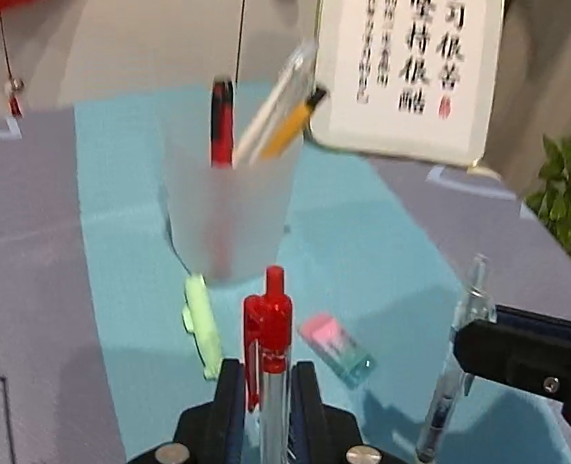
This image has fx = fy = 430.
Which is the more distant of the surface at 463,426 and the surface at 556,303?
The surface at 556,303.
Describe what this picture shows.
A black gripper holds a clear pen with a red cap above a blue mat, with a frosted cup of pens, a light green pen-like item, a pink and teal eraser-like block and a white board with dark writing nearby.
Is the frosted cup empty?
No, there are pens and other stick-like items standing in it.
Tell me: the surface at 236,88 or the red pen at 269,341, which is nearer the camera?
The red pen at 269,341.
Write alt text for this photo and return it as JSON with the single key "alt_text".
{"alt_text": "Black gripper jaws around a red-capped pen, with a frosted cup of pens on a blue mat behind it."}
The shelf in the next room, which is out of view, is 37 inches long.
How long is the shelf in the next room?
The shelf in the next room is 37 inches long.
